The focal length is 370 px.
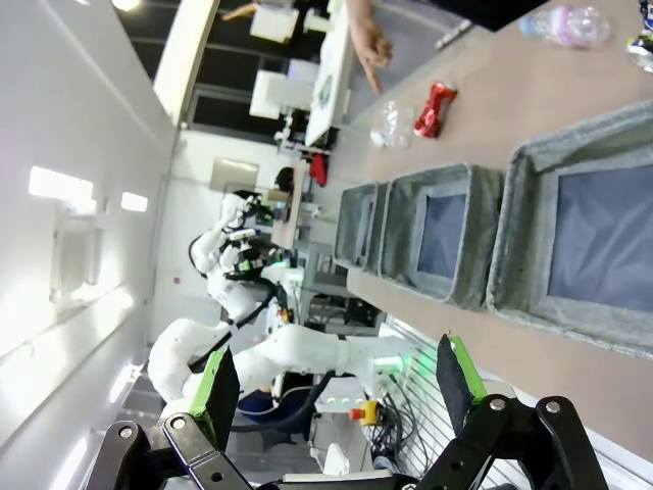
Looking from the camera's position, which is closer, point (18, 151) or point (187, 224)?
point (18, 151)

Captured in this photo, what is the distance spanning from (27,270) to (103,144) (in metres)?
1.735

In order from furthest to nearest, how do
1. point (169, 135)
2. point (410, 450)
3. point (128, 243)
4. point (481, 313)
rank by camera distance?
point (169, 135), point (128, 243), point (410, 450), point (481, 313)

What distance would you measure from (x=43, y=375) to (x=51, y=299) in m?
0.595

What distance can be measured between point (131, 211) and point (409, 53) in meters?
3.803

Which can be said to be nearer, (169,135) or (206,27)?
(206,27)

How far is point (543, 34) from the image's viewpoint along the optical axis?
40.6 centimetres

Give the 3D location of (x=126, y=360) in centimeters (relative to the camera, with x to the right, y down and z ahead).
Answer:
(-275.6, 145.0, 455.0)

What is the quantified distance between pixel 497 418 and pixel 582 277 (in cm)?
37.2

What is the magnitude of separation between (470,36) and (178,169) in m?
5.218

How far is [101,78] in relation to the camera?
2749mm

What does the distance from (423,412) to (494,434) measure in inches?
35.63

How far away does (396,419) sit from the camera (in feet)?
3.270

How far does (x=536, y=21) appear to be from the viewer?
1.340ft

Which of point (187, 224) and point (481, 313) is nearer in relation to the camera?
point (481, 313)

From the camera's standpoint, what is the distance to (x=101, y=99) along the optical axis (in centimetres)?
287.6

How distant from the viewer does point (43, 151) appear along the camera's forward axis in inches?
79.87

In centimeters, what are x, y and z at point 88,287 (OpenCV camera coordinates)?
(-234.4, 30.7, 318.8)

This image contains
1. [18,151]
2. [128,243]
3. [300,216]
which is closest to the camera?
[18,151]

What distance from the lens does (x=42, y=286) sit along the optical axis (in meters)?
2.199

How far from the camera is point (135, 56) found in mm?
3465

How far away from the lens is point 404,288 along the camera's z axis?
0.656m

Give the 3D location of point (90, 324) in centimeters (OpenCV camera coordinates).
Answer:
(-232.7, 67.3, 316.6)
